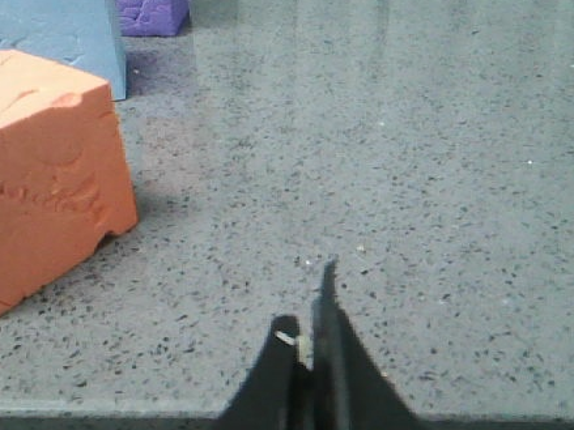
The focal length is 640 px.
how far forward must the claw go to be level with the big orange cube at (8, 182)
a) 159 mm
b) 305 mm
c) 83 mm
Answer: c
what in-plane offset gets the end effector aligned with the big orange cube at (8, 182) in the wrist cam view
a) left: 90 mm, up: 4 mm
b) right: 90 mm, up: 4 mm
Answer: a
